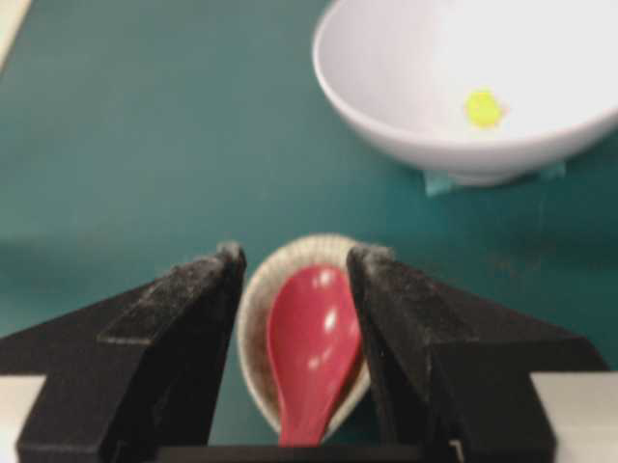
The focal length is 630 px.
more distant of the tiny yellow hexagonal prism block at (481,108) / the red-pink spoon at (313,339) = the tiny yellow hexagonal prism block
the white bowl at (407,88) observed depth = 33.9 centimeters
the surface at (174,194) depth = 35.7 centimeters
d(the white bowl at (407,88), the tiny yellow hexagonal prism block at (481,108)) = 4.7 centimeters
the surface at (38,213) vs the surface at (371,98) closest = the surface at (371,98)
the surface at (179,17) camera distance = 48.9 centimeters
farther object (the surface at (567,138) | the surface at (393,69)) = the surface at (393,69)
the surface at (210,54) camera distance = 44.3 centimeters
